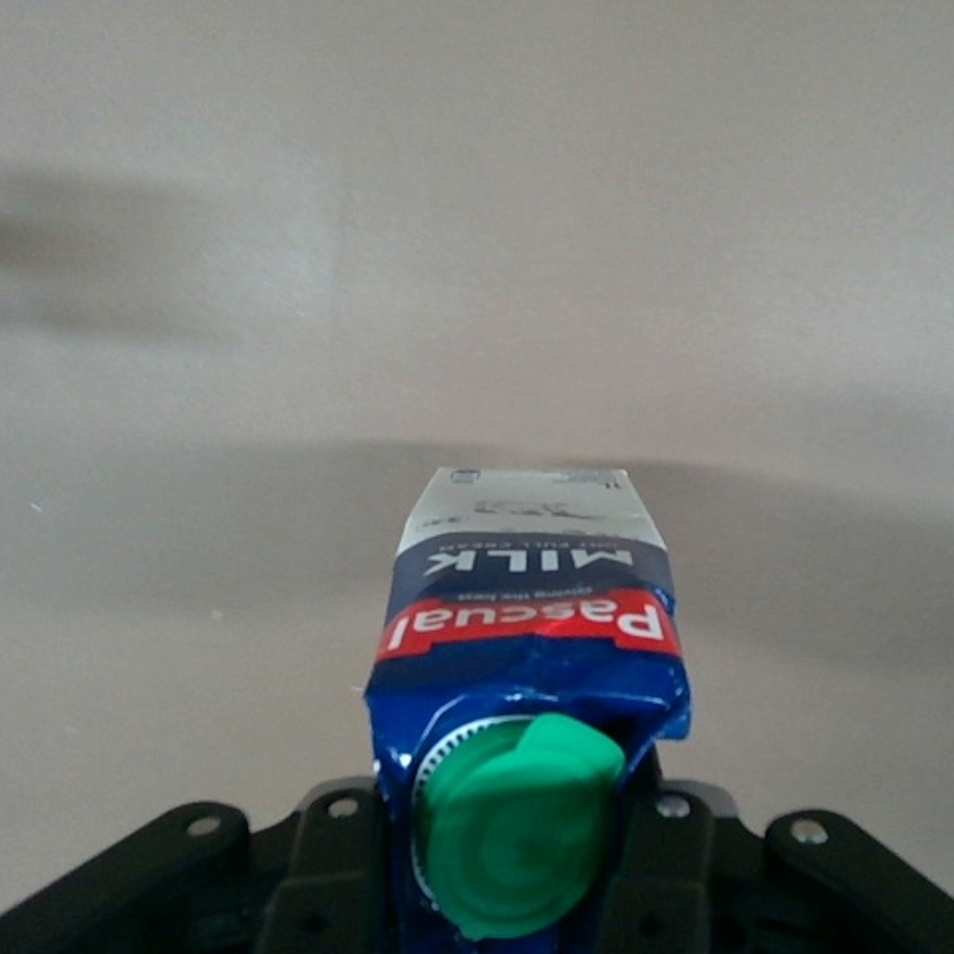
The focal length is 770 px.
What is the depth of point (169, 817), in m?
0.112
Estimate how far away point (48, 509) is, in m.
0.401
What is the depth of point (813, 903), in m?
0.101
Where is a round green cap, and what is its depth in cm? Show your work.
Location: (515, 803)
Endpoints: (416, 826), (607, 826)
Apparent size = 607 − 416 = 191 px
Actual size ≈ 2.9 cm
Distance from the camera = focal length × actual size / apparent size = 770 × 2.9 / 191 = 11.7 cm
